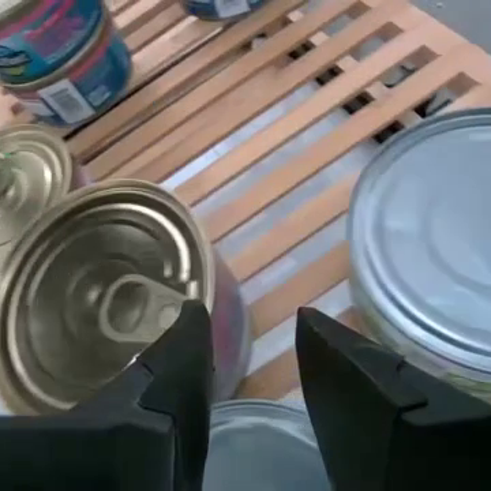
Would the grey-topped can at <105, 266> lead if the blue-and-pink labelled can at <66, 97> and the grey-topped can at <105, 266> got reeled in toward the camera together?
Yes
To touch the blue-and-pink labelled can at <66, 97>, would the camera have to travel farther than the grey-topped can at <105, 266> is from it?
Yes
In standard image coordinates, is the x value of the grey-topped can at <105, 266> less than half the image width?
Yes
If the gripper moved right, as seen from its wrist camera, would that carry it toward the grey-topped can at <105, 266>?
No
